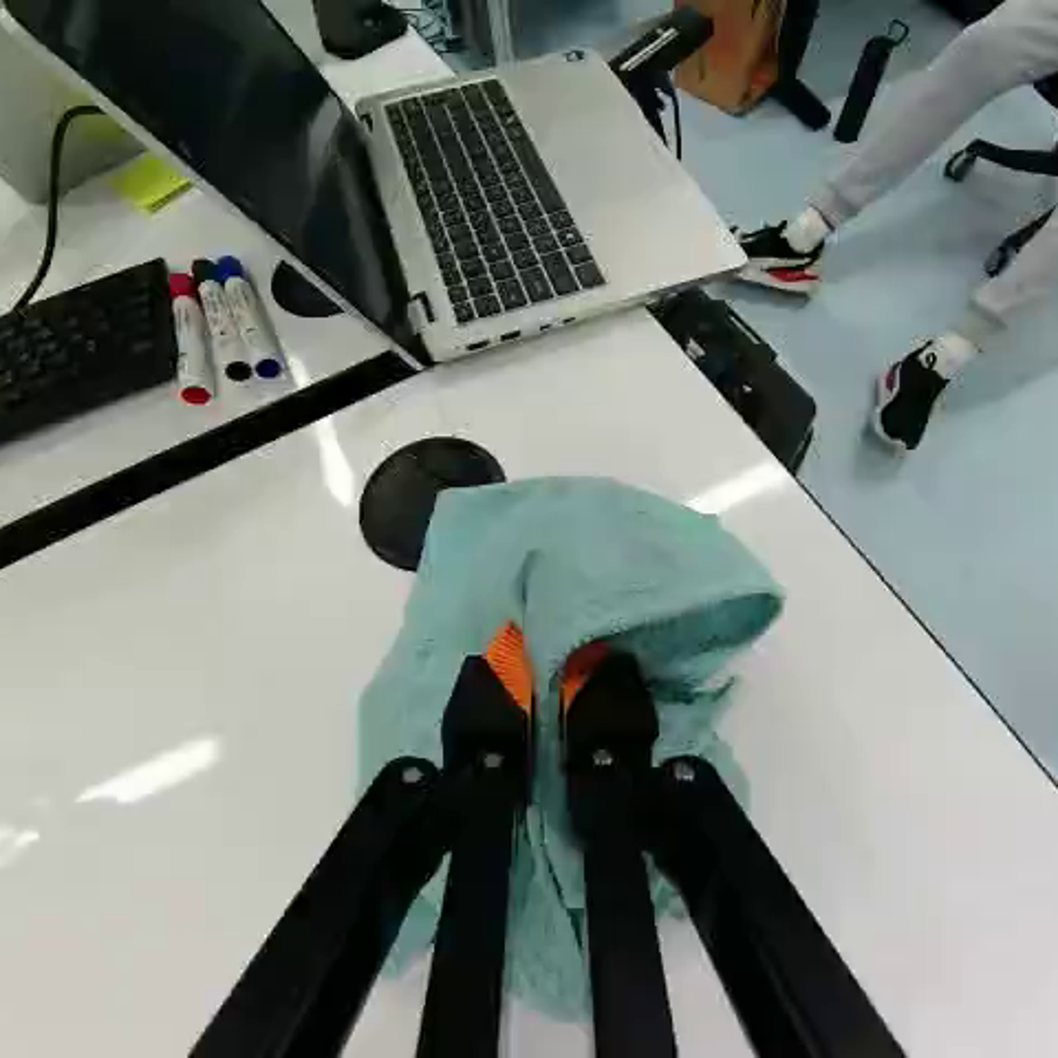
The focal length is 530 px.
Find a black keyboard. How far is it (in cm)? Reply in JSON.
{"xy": [510, 247], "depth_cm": 37.2}
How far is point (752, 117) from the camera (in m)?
1.719
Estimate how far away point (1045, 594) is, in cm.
103.9
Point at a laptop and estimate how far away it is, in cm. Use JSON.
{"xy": [481, 210], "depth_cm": 39.1}
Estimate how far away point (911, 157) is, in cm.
116.7
